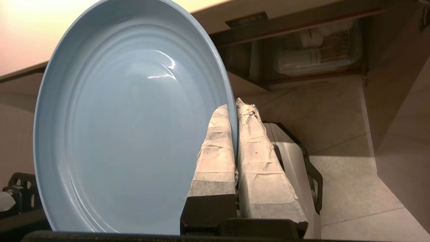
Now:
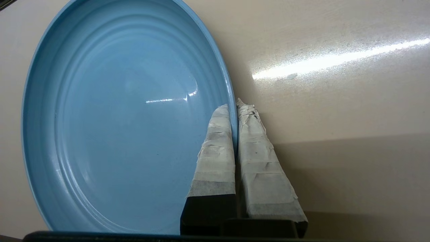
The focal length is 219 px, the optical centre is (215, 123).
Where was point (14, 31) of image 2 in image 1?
out of view
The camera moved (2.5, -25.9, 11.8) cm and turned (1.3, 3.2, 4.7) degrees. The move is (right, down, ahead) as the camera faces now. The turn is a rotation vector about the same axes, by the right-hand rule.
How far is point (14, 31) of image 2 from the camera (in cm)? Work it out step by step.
In image 1: out of view, so can't triangulate
Depth by eye: about 22.9 cm
